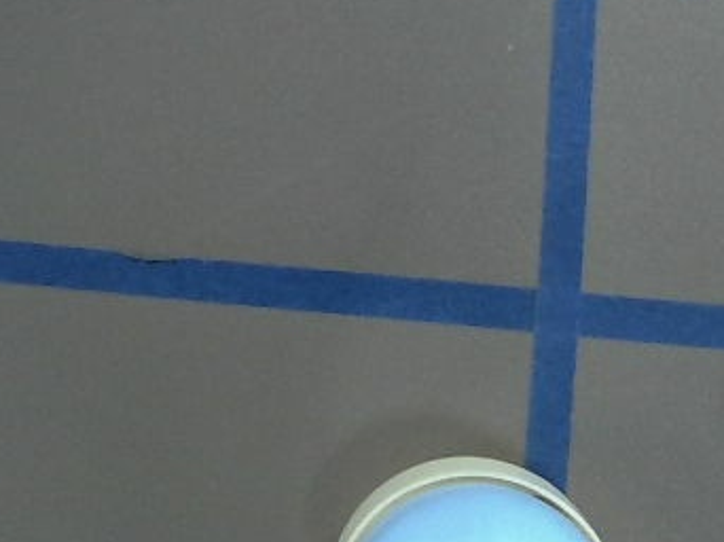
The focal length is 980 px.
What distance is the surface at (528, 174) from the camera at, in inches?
It's roughly 10.1 in from the lens.

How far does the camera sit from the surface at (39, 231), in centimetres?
25.9 cm from the camera.

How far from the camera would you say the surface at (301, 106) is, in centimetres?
About 25.8 cm from the camera.

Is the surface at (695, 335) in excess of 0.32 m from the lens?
no

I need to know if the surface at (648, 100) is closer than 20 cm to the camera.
no

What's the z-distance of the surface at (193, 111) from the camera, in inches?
The depth is 10.2 in.

